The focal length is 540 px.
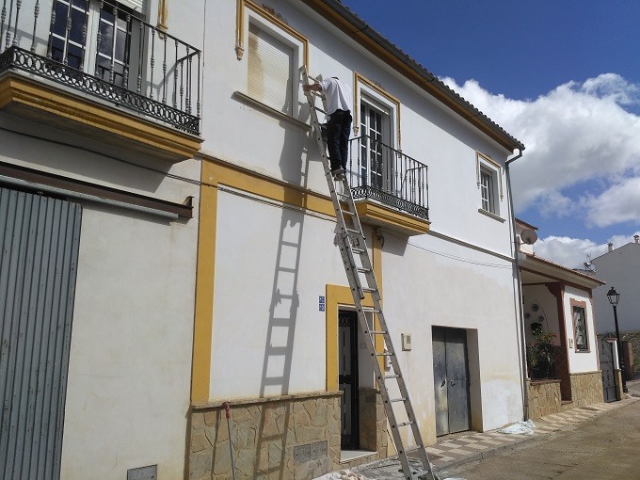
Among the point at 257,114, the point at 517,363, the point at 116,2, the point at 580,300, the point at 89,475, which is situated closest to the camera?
the point at 89,475

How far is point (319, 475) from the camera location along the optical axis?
6914 millimetres

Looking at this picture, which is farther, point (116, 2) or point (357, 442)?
point (357, 442)

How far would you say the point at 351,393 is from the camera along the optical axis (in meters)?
8.32

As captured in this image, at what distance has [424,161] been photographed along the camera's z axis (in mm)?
10328

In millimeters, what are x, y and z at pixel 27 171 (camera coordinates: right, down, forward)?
(-2512, -587, 4617)

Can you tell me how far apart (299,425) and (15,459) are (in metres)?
3.35

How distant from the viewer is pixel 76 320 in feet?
15.9

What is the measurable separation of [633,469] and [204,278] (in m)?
7.05

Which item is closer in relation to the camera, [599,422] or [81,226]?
[81,226]

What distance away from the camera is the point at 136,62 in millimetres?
5809

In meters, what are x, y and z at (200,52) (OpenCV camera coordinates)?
(-1.34, -2.11, 6.04)

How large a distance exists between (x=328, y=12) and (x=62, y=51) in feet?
14.2

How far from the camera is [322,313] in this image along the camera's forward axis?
24.5 feet

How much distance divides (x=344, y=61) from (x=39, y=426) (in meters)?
6.69

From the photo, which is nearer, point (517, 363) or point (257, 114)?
point (257, 114)

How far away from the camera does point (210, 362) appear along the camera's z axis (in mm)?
5883

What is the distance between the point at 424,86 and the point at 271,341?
626cm

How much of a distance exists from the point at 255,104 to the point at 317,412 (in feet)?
13.4

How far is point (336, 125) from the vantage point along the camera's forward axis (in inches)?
298

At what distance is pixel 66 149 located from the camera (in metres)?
4.95

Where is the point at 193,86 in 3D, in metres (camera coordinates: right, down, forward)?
(-1.46, -1.77, 6.18)

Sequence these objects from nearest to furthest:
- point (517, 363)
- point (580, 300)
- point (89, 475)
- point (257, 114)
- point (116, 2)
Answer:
point (89, 475)
point (116, 2)
point (257, 114)
point (517, 363)
point (580, 300)
